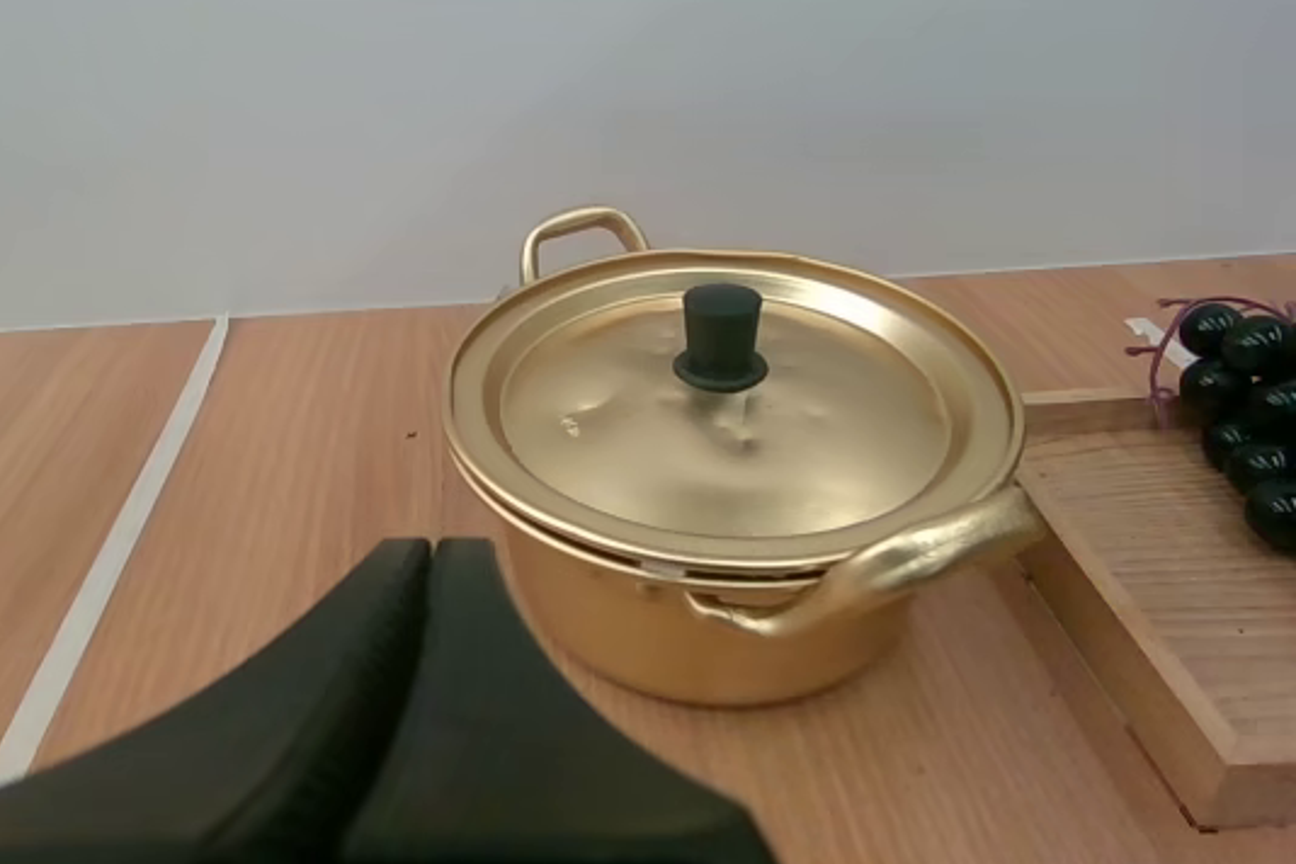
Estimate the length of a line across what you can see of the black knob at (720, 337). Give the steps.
True size ~ 3.3 cm
Endpoints: (720, 282), (720, 391)
Size in the image = 391 - 282 = 109 px
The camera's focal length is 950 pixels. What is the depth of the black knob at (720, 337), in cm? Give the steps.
Depth = focal length * true size / size in the image = 950 * 3.3 / 109 = 28.8 cm
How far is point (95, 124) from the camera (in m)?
0.443
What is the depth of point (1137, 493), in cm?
32.9
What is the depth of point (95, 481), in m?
0.380
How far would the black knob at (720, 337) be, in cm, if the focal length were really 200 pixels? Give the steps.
Depth = focal length * true size / size in the image = 200 * 3.3 / 109 = 6.1 cm
